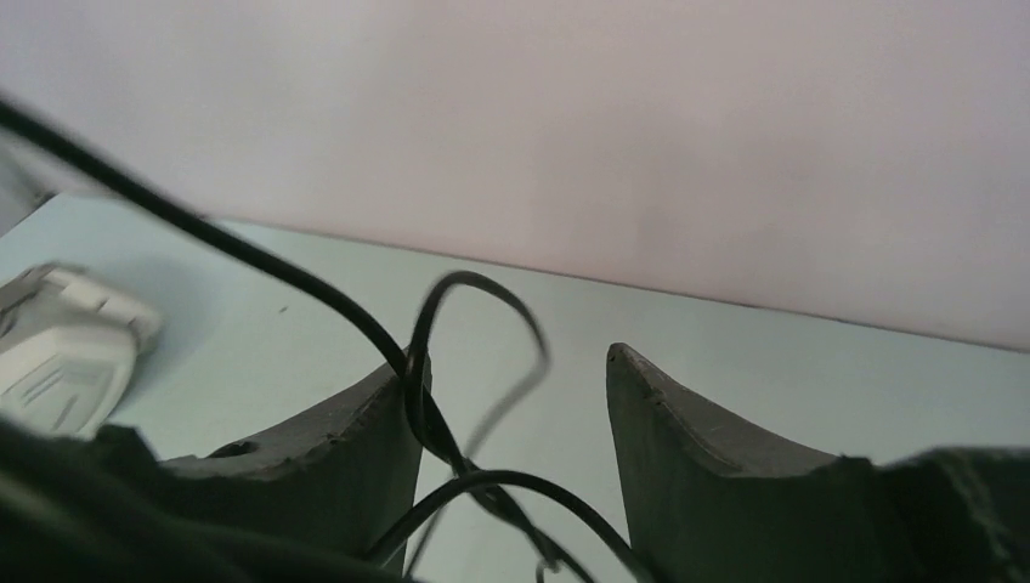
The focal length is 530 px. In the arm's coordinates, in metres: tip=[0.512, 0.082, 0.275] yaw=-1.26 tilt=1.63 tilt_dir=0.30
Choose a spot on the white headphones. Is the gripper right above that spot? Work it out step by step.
White headphones: at (77, 327)
Where the gripper would land: below the picture
Gap right in the picture ≈ -0.367 m
Gap up in the picture ≈ 0.171 m
Picture right, in the arm's axes = (cos(yaw), sin(yaw)) = (cos(-1.26), sin(-1.26)) = (0.306, -0.952)
Picture up, in the arm's axes = (-sin(yaw), cos(yaw)) = (0.952, 0.306)
Move = gap right × picture right + gap up × picture up = -0.367 × (0.306, -0.952) + 0.171 × (0.952, 0.306) = (0.050, 0.402) m
New position = tip + move = (0.512, 0.082) + (0.050, 0.402) = (0.562, 0.484) m
Distance to move = √(0.050² + 0.402²) = 0.405 m
Lined up (within 0.02 m)? 0.405 ≥ 0.02, so no
